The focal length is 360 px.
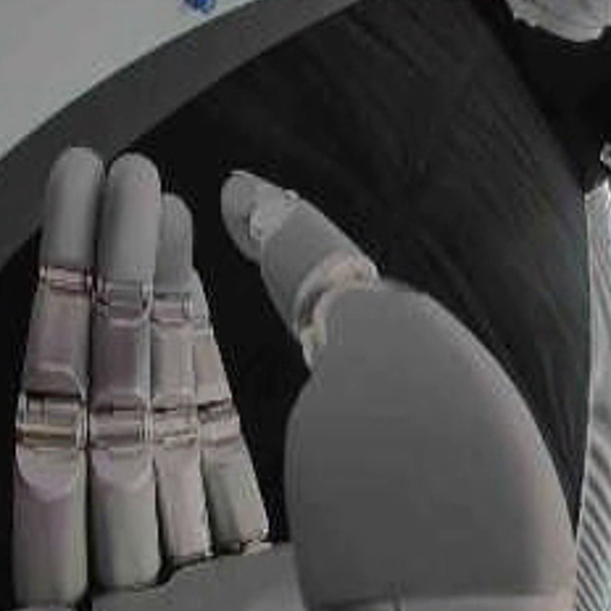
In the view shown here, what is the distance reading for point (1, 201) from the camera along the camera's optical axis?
0.653 feet

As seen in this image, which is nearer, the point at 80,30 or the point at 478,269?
the point at 80,30

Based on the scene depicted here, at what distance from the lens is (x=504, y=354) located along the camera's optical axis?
1000 millimetres

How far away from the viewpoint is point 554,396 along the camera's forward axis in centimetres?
111.6

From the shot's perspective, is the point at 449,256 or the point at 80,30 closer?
the point at 80,30

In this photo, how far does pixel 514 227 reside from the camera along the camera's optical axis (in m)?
1.312

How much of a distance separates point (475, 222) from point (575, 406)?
75.6 centimetres

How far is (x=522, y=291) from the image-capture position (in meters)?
1.190

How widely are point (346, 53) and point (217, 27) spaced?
0.899m

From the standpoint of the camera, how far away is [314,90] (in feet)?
3.054

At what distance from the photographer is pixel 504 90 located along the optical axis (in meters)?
1.908

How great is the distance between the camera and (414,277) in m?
0.882

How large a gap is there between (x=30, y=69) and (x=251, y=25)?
29.8cm

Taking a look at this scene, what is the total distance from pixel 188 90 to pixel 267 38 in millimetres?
154

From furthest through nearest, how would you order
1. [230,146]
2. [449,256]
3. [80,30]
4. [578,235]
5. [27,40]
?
1. [578,235]
2. [449,256]
3. [230,146]
4. [80,30]
5. [27,40]

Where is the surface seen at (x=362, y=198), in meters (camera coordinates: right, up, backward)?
(0.144, 0.216, -0.882)

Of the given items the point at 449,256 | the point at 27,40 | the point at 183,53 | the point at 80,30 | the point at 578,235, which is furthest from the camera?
the point at 578,235

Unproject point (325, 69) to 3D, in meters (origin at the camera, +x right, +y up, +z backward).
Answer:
(0.067, 0.565, -0.986)

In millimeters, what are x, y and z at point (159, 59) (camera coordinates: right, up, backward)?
(-127, 182, -278)

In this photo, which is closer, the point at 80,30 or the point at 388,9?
the point at 80,30

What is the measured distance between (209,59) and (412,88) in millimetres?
1094

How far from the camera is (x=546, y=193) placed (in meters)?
1.713

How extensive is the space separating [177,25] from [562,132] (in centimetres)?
314.7
